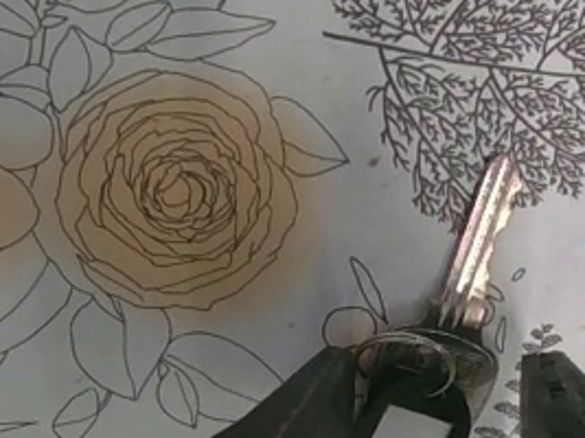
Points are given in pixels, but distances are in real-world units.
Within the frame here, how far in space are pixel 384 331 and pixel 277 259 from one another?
0.077ft

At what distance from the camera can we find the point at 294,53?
0.461 feet

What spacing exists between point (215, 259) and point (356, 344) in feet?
0.095

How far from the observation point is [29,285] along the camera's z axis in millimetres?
141

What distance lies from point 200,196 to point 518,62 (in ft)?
0.192

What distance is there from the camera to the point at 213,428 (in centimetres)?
15.0

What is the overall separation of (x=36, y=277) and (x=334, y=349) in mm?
48

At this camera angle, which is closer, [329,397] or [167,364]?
[329,397]

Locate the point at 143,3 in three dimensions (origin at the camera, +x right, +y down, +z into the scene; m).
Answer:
(-0.022, -0.032, 0.136)

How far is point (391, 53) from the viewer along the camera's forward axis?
0.468 ft

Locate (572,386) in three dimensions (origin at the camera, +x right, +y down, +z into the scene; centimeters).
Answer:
(4.0, 2.4, 11.7)

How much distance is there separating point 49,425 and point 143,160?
4.6 centimetres

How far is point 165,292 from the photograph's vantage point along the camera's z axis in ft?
0.474

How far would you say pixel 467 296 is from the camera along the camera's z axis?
15.3 cm

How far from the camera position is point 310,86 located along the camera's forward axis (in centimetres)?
14.2

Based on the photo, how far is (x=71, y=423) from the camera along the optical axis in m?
0.146

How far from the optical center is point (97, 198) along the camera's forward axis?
0.460ft

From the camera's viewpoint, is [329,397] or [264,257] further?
[264,257]

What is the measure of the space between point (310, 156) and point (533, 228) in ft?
0.142

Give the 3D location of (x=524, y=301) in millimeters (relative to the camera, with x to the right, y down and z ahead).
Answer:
(43, 15, 154)
